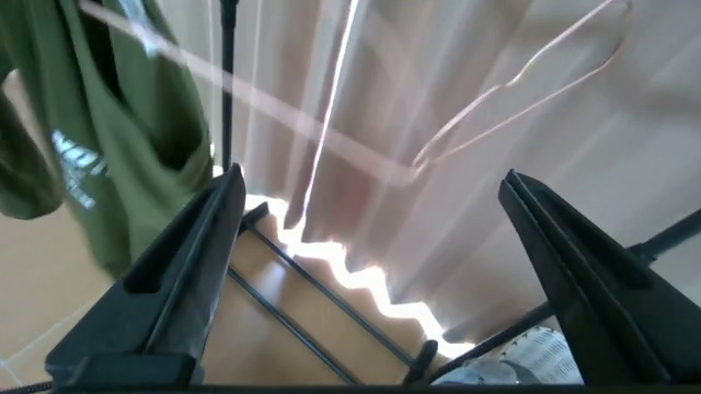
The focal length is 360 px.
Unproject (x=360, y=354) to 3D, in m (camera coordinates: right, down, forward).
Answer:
(0.036, 0.439, 1.002)

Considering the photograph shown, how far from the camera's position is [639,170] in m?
0.506

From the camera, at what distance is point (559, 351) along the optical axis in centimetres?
66.7

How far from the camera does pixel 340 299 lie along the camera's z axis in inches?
42.33

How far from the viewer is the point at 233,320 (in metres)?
0.974

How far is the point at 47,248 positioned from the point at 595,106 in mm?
1301

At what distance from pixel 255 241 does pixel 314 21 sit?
27.98 inches

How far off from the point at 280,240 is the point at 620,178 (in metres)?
0.892

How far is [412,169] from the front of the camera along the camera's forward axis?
743 millimetres

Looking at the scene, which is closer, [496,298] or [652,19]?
[652,19]

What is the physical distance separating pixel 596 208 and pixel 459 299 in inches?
18.20

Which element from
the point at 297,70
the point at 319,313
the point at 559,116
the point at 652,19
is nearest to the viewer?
the point at 652,19

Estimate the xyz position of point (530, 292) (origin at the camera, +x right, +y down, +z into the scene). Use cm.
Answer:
(40.4, 20.9, 78.4)

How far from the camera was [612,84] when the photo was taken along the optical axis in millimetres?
458

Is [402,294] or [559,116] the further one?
[402,294]

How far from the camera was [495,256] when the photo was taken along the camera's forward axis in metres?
0.789

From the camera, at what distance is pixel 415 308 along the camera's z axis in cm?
107.0

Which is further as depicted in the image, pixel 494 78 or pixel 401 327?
pixel 401 327

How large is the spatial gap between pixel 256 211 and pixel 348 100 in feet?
2.021

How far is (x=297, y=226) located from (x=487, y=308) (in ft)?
1.957

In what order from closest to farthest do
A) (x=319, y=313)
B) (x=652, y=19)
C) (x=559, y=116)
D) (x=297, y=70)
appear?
(x=652, y=19), (x=559, y=116), (x=297, y=70), (x=319, y=313)

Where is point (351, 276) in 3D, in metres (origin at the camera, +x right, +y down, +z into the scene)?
(0.010, 0.244, 1.118)

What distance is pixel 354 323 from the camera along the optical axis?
3.434ft
